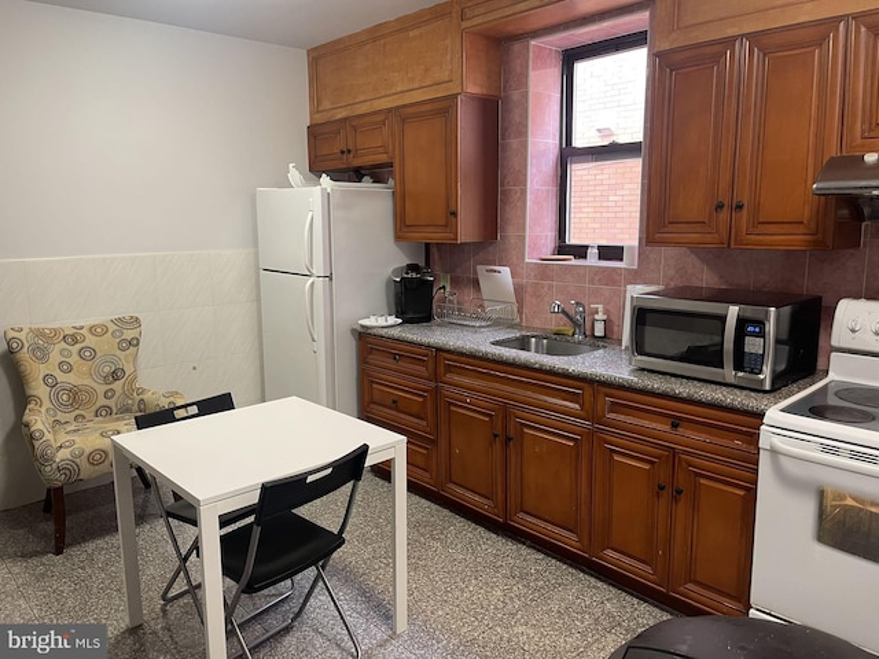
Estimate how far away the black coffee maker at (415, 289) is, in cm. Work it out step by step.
Endpoints: (412, 263), (412, 323)
Actual size ≈ 36.2 cm
Apparent size = 323 - 263 = 60 px
Focal length ≈ 660 px
Depth = focal length * actual size / apparent size = 660 * 36.2 / 60 = 398.2 cm
